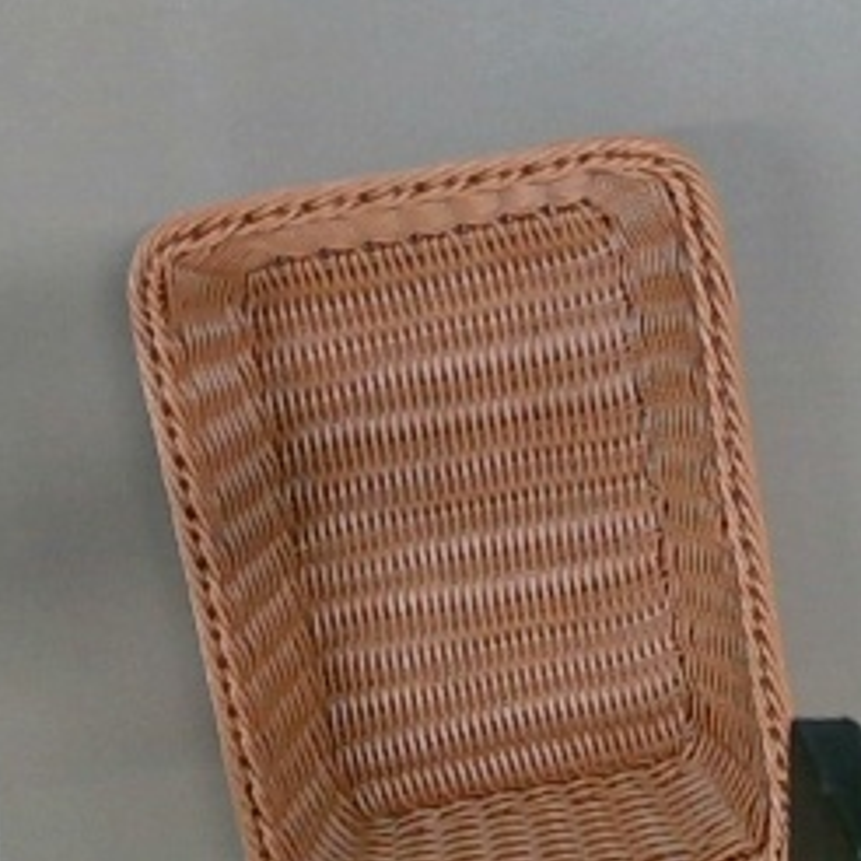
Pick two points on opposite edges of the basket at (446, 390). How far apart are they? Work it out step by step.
Real span: about 24.2 cm
Opposite edges: (195, 598), (757, 501)
Apparent span = sqrt((757 - 195)^2 + (598 - 501)^2) = 570 px
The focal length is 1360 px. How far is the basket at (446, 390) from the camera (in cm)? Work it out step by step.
Depth = focal length * real span / apparent span = 1360 * 24.2 / 570 = 57.7 cm
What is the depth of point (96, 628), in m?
0.646
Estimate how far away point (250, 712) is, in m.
0.594
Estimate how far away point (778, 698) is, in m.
0.584
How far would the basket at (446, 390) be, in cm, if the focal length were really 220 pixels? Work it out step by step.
Depth = focal length * real span / apparent span = 220 * 24.2 / 570 = 9.3 cm
